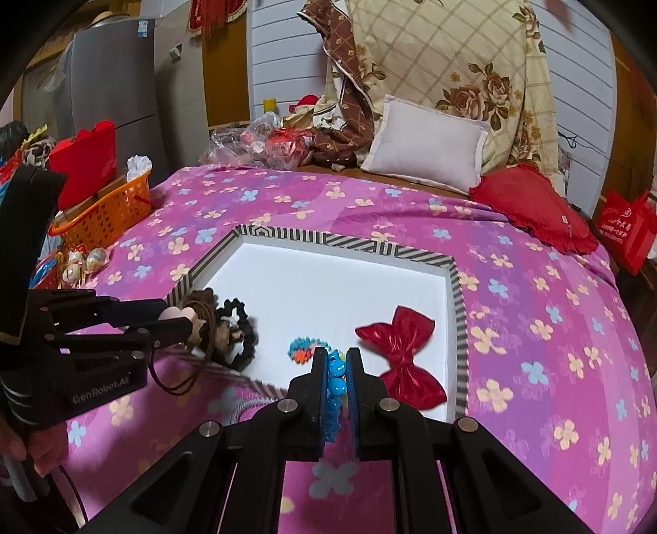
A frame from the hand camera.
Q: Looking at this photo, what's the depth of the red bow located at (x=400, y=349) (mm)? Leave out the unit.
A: 229
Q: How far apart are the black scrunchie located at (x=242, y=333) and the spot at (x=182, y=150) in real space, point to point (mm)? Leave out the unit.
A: 1750
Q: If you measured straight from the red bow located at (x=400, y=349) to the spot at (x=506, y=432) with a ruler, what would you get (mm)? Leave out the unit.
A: 144
